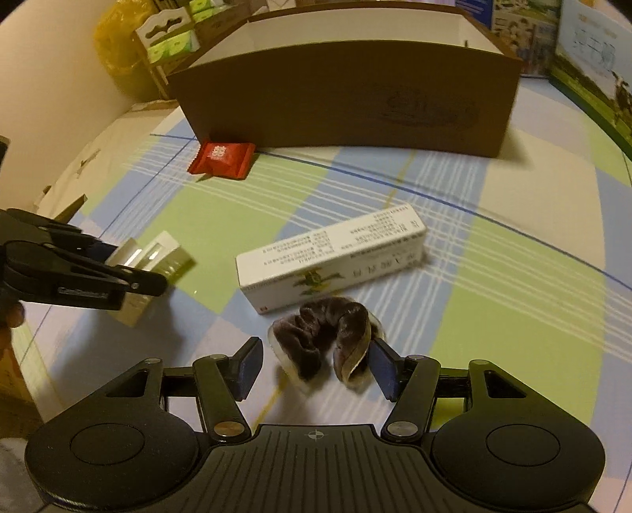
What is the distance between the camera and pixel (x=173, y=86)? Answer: 23.7 cm.
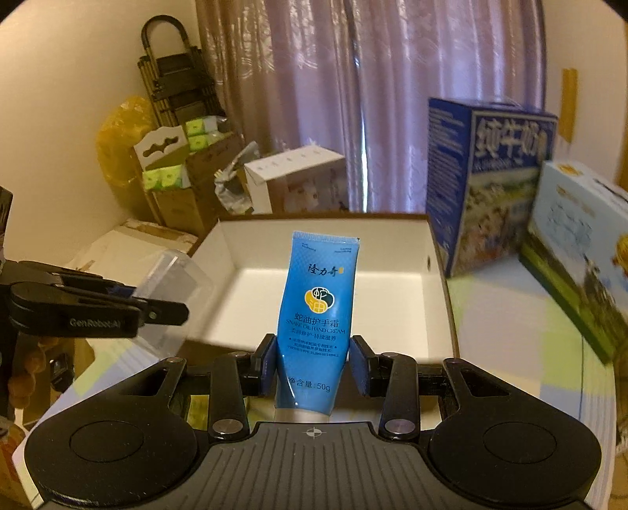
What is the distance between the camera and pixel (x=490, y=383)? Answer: 7.0 cm.
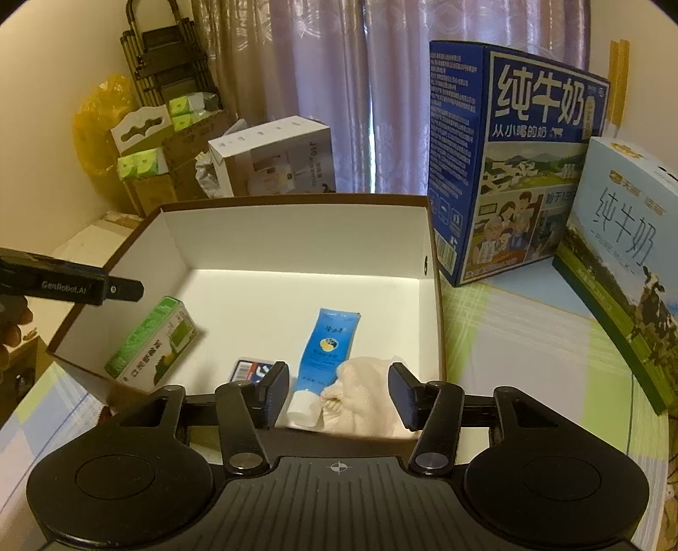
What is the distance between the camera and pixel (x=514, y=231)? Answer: 33.9 cm.
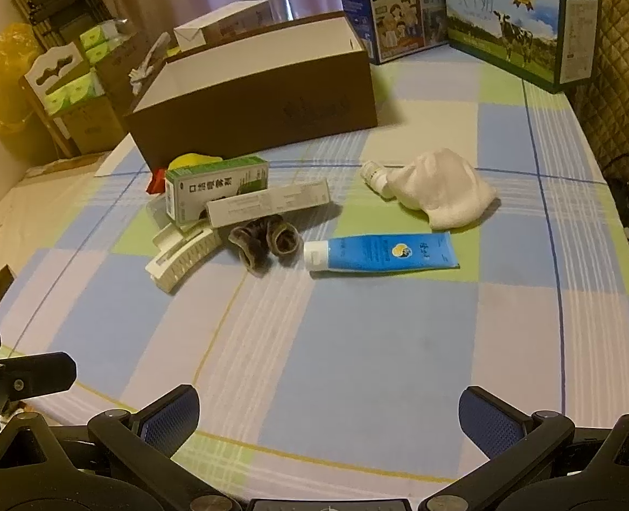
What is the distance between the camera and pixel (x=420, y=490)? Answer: 23.3 cm.
